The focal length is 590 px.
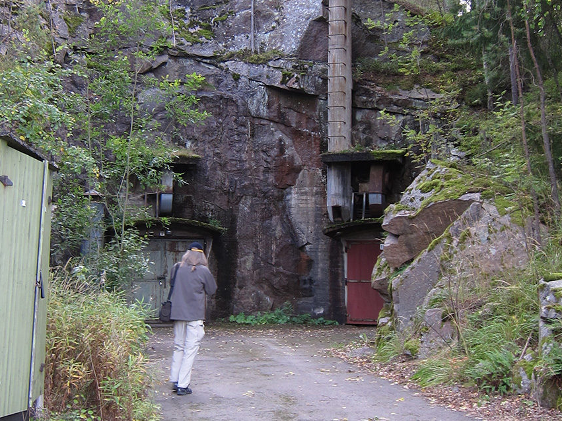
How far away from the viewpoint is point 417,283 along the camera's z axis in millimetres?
8902

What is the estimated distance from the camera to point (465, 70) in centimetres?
1604

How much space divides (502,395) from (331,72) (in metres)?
11.3

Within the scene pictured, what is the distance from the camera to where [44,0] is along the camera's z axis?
9.65 m

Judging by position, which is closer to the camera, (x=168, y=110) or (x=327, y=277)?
(x=168, y=110)

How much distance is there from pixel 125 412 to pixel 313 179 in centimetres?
1172

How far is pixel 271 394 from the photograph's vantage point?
637cm

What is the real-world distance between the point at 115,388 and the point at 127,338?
0.52 metres

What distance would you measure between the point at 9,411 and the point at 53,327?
0.96 m

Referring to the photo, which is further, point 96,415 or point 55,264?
point 55,264

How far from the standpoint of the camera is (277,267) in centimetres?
1579

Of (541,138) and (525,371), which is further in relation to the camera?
(541,138)

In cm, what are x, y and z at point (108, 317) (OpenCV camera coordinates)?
(-150, 94, 505)

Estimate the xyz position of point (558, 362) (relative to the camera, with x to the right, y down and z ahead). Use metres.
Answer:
(2.53, 1.39, 5.44)

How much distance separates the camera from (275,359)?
9.04m

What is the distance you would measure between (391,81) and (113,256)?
10376mm

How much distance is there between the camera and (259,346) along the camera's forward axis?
10.9 meters

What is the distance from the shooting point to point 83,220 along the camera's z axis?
321 inches

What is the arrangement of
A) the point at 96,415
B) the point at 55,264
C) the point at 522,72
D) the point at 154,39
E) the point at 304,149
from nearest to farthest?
the point at 96,415 → the point at 55,264 → the point at 522,72 → the point at 154,39 → the point at 304,149

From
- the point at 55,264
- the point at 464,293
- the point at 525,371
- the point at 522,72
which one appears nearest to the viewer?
the point at 525,371

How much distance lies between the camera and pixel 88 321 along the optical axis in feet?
16.0

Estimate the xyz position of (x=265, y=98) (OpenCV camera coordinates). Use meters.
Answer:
(-0.43, -3.13, 16.35)

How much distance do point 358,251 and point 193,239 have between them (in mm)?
4247
